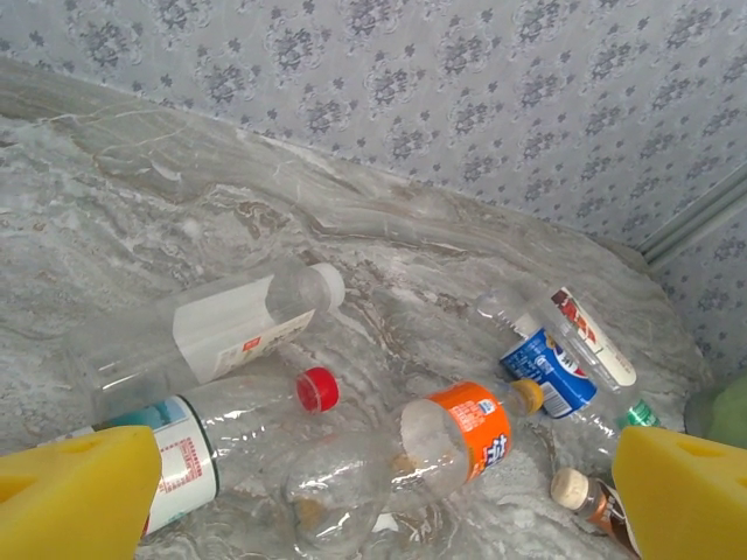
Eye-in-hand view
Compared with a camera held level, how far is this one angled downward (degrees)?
44
